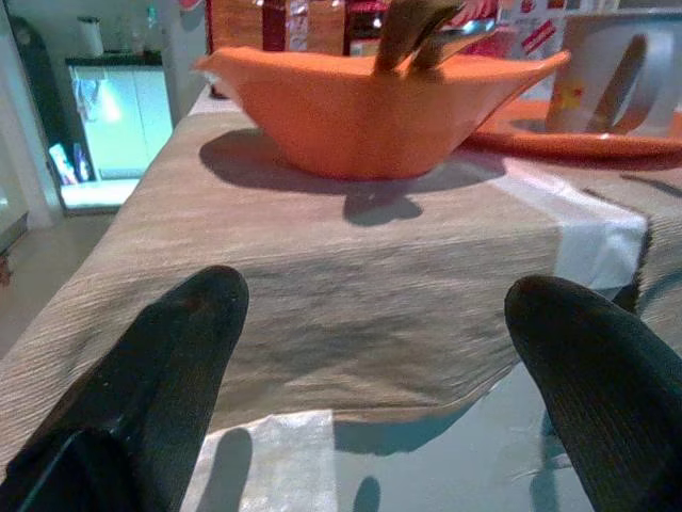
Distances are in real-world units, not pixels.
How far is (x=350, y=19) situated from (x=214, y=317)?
51.4 cm

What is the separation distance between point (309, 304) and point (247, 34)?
0.46 meters

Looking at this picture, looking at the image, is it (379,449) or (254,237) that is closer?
(254,237)

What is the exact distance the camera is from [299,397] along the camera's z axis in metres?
0.19

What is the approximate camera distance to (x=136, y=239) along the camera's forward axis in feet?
0.52

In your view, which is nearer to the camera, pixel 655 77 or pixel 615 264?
pixel 615 264

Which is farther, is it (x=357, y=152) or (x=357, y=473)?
(x=357, y=473)

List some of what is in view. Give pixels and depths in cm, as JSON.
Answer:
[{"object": "bowl", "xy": [373, 112], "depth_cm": 18.4}]

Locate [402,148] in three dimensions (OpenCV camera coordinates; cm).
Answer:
(2.7, -5.2, 21.0)

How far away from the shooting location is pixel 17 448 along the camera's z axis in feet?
0.45

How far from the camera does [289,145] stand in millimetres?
225

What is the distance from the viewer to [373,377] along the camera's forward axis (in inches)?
7.68

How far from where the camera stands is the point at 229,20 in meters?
0.50

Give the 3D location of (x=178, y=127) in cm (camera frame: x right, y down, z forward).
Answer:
(-14.5, -11.0, 36.6)

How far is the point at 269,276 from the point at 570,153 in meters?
0.21

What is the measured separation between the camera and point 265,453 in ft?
0.65

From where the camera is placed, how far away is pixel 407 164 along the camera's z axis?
0.23 meters

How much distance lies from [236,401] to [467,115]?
0.16 m
